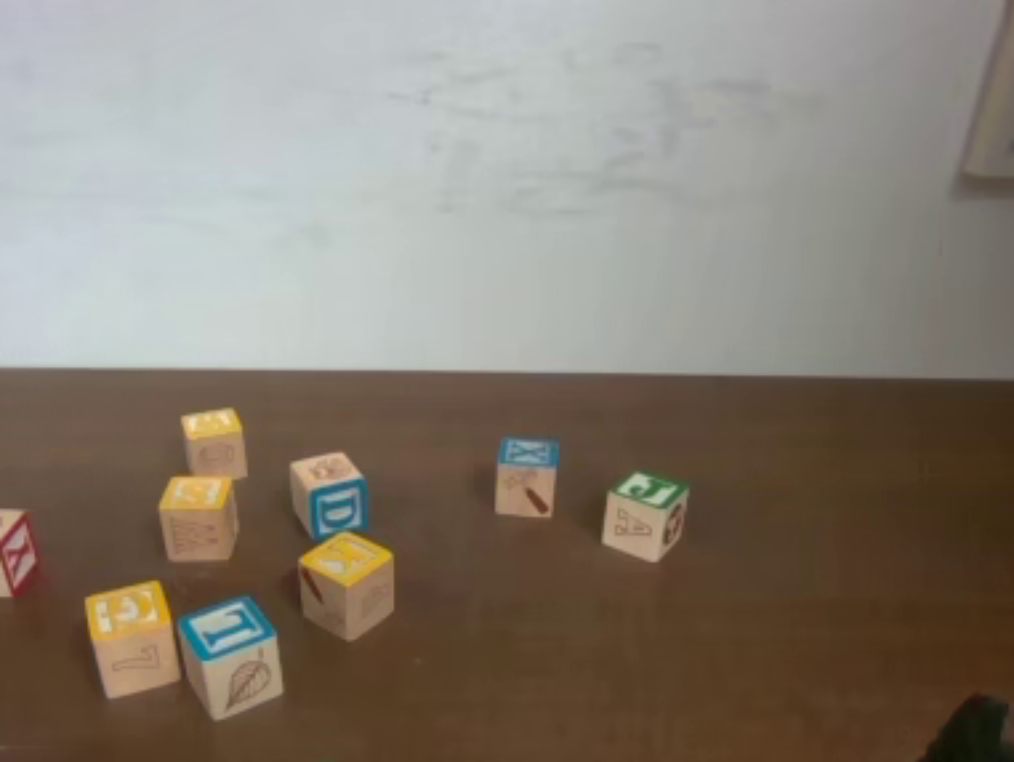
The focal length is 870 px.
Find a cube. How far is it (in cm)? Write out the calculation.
Position in the image: (344, 571)
Edge pixels: (345, 534), (345, 638)
Size in the image = 638 - 534 = 104 px
Physical size ≈ 4.5 cm
Depth = focal length * physical size / size in the image = 870 * 4.5 / 104 = 37.6 cm
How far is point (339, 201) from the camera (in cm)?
56.5
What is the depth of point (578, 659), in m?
0.36
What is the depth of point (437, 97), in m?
0.53
